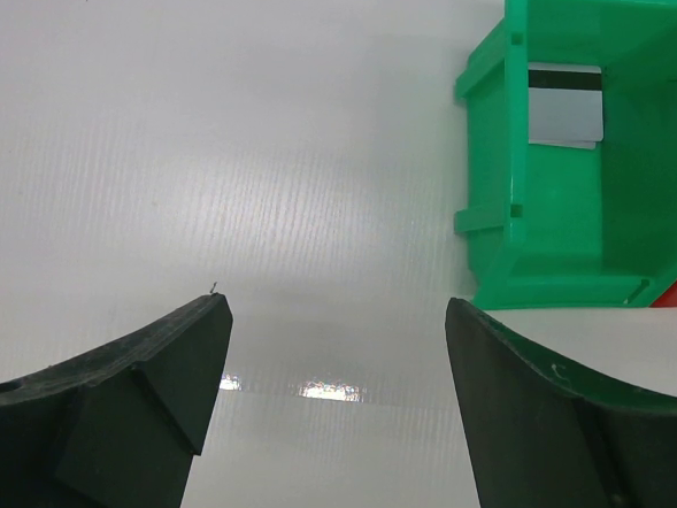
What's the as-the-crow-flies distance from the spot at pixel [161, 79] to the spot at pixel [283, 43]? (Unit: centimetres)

8.1

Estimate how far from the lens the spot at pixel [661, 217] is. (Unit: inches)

10.2

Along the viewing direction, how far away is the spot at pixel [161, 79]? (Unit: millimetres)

286

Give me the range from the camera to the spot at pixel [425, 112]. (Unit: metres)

0.302

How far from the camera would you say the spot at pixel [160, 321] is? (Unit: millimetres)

115

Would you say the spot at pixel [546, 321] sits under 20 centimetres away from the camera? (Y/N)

N

